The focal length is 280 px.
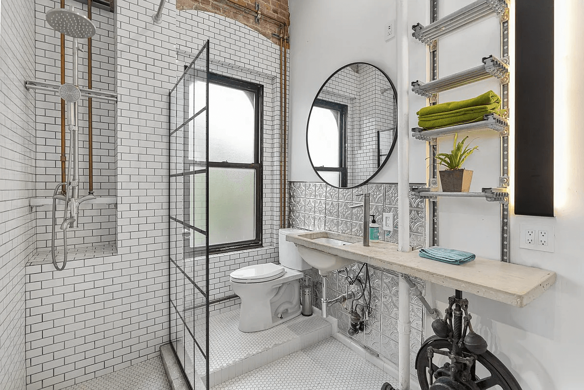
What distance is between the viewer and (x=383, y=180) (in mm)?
2021

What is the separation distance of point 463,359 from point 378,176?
1200 mm

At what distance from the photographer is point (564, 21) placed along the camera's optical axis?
1219 millimetres

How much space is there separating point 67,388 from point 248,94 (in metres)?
2.79

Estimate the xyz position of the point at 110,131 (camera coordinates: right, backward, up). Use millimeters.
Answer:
(-1470, -2242, 515)

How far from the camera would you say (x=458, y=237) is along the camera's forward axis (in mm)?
1576

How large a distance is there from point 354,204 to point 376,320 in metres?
0.87

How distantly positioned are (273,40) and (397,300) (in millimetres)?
2754

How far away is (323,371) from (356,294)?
0.60 meters

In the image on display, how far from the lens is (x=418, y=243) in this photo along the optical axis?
1764 mm

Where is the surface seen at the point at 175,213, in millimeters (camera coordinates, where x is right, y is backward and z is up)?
(-885, -2107, -143)

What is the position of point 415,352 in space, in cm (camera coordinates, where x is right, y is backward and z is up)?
(80, -179, -102)

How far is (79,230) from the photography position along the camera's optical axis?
212 centimetres

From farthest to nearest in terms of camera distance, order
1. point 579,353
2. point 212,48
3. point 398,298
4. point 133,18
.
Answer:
point 212,48 → point 133,18 → point 398,298 → point 579,353

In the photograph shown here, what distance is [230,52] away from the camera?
8.73 ft

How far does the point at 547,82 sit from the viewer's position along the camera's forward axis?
1.24 meters

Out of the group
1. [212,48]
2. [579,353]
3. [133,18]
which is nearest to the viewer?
[579,353]

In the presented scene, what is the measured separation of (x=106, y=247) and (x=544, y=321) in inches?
110

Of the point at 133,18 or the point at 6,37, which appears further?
the point at 133,18

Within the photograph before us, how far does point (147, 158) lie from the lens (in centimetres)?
217

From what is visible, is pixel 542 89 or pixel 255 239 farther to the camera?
pixel 255 239

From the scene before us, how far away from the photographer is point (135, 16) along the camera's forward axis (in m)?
2.10

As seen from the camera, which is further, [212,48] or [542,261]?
[212,48]
